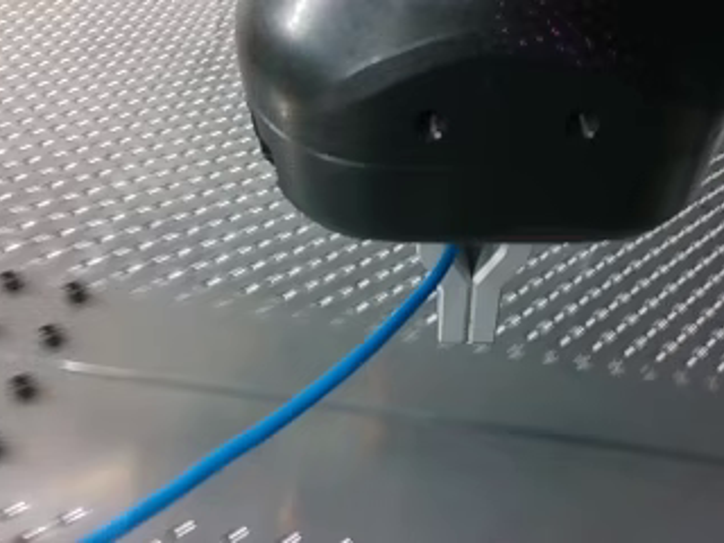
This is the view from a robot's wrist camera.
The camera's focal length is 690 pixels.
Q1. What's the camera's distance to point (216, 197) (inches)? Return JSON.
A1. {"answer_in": 16.9}

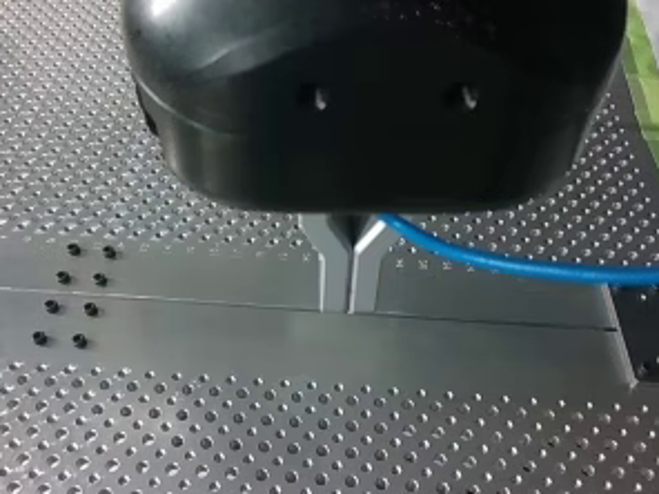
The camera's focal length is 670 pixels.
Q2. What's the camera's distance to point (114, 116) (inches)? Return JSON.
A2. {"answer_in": 27.0}

